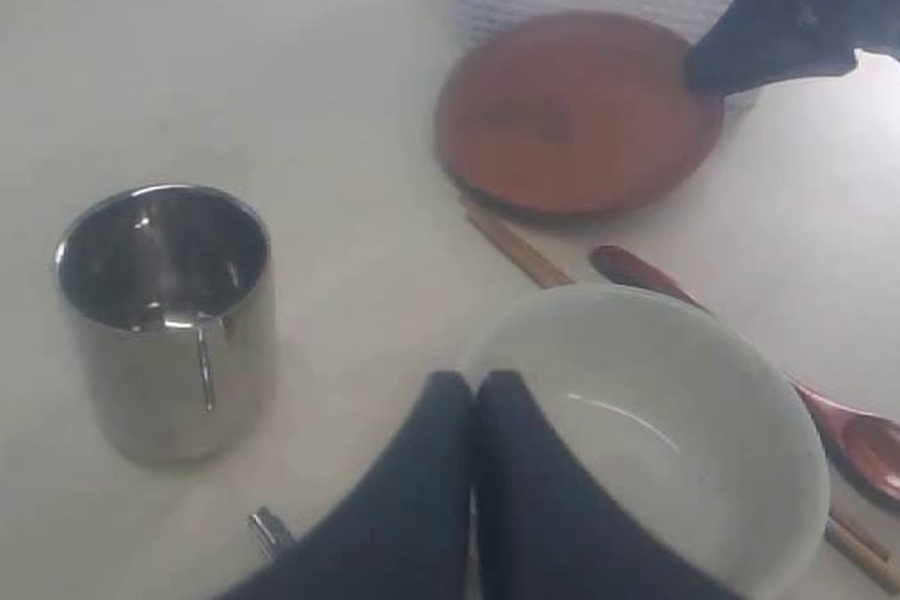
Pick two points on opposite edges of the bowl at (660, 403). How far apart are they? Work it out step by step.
Actual size ≈ 12.8 cm
Edge pixels: (534, 299), (821, 541)
Size in the image = √((821 - 534)² + (541 - 299)²) = 375 px
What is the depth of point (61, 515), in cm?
30.2
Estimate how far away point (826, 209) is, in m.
0.481
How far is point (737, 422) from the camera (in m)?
0.332
